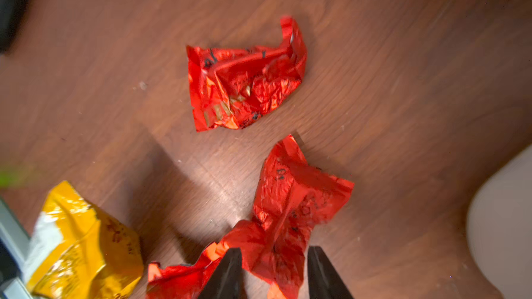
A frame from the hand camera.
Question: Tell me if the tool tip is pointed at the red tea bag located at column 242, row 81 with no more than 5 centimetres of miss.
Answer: Nope

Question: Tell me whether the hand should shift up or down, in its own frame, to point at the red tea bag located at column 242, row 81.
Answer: up

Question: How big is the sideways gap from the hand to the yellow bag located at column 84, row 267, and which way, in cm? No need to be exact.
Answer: 9 to the left

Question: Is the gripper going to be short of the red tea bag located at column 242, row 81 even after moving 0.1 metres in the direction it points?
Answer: Nope

